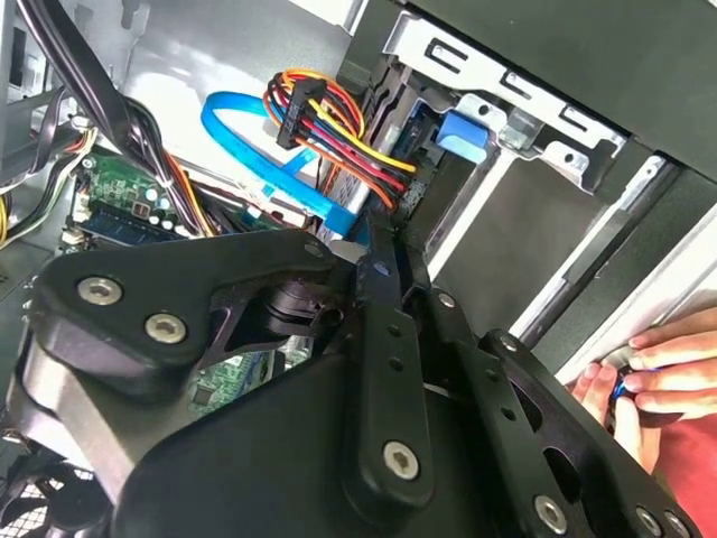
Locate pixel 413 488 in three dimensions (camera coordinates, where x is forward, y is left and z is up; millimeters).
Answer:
(60, -8, -30)

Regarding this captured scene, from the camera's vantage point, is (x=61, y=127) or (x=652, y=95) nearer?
(x=652, y=95)

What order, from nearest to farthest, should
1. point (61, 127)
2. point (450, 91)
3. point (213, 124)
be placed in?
point (450, 91) < point (213, 124) < point (61, 127)

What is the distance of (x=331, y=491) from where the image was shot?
0.061m

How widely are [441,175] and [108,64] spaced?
17.9cm

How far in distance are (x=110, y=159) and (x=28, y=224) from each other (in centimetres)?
7.5

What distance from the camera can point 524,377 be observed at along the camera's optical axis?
108 millimetres

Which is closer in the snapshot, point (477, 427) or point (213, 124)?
point (477, 427)

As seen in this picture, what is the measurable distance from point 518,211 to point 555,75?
12.1 centimetres

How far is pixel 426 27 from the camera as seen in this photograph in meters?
0.121

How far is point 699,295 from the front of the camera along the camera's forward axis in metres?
0.390

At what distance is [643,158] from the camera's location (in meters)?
0.142

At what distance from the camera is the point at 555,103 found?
0.133 meters

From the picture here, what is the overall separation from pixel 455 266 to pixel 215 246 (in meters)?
0.223

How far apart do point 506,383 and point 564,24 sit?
0.097 m

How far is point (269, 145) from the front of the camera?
304 mm

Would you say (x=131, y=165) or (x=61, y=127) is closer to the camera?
(x=61, y=127)

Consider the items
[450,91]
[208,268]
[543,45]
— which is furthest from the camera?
[450,91]

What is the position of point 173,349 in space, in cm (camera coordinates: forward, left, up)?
(6.6, 2.7, -1.2)

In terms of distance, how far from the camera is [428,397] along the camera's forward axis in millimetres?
89

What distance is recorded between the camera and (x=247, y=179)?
10.17 inches

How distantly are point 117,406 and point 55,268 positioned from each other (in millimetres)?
24

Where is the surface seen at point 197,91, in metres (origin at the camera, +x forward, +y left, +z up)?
(0.285, 0.102, 0.113)
